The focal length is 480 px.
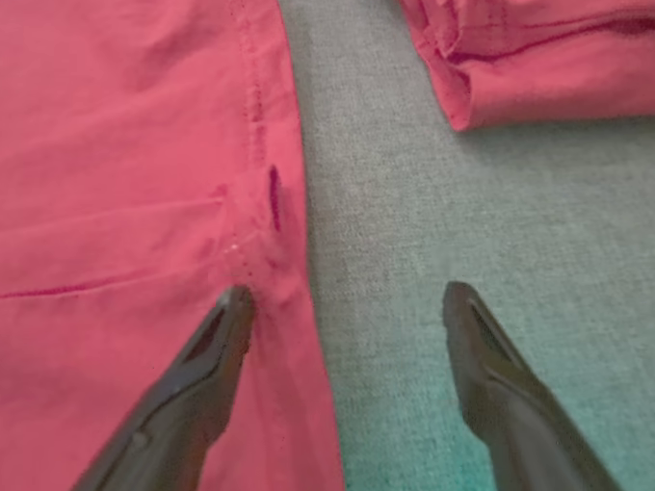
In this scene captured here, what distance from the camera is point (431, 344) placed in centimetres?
11.6

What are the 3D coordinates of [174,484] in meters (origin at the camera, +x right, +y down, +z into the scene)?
(-0.022, 0.034, 0.067)

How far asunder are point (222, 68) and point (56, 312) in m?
0.095

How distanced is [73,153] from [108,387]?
0.080 m

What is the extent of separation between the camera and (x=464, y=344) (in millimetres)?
86

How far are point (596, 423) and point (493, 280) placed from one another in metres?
0.041

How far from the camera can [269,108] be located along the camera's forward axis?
0.498 ft

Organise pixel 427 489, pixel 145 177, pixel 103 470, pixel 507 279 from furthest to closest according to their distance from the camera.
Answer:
pixel 145 177
pixel 507 279
pixel 427 489
pixel 103 470

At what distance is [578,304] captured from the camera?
120 millimetres

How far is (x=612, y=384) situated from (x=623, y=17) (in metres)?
0.108

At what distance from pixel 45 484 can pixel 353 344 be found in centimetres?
7.4

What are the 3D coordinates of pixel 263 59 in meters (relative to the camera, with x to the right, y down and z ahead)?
(-0.021, -0.062, 0.161)

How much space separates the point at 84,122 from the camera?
15.6cm

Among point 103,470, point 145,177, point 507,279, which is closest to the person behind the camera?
point 103,470

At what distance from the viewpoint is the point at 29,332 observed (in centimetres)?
11.3

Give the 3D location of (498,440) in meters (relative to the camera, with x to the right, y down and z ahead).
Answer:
(0.027, 0.031, 0.073)

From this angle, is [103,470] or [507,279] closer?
[103,470]

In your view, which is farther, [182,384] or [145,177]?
[145,177]

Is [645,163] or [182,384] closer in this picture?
[182,384]

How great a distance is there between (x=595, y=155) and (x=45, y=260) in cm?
16.1

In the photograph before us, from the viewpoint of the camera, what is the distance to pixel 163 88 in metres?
0.162

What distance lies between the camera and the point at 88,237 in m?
0.127

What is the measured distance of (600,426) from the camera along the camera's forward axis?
10.5 cm
